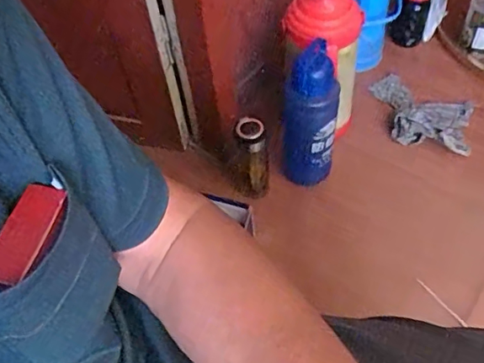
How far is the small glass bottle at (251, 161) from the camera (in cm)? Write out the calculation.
Opposite edges: (249, 116), (255, 197)
True span ≈ 16.7 cm
Span in pixels = √((255 - 249)² + (197 - 116)²) = 81 px
Focal length ≈ 500 px
Depth = focal length × true span / span in pixels = 500 × 16.7 / 81 = 103.1 cm
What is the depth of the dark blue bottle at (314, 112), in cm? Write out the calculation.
Opposite edges: (317, 38), (306, 185)
True span ≈ 29.4 cm
Span in pixels = √((317 - 306)² + (185 - 38)²) = 147 px
Depth = focal length × true span / span in pixels = 500 × 29.4 / 147 = 100.0 cm
